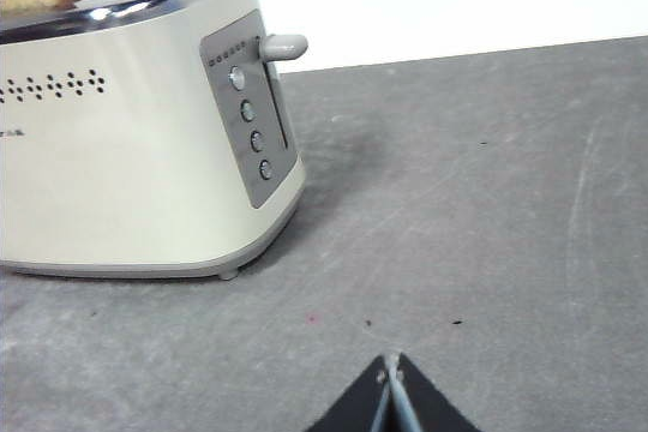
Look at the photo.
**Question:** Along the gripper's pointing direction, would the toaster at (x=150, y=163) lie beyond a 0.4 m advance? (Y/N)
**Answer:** N

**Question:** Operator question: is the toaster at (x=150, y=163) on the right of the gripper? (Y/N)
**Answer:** N

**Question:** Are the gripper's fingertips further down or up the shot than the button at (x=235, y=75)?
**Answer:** down

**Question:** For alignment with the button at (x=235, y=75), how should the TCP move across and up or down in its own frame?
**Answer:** left: 0.096 m, up: 0.060 m

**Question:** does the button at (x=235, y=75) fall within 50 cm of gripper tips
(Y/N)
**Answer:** Y

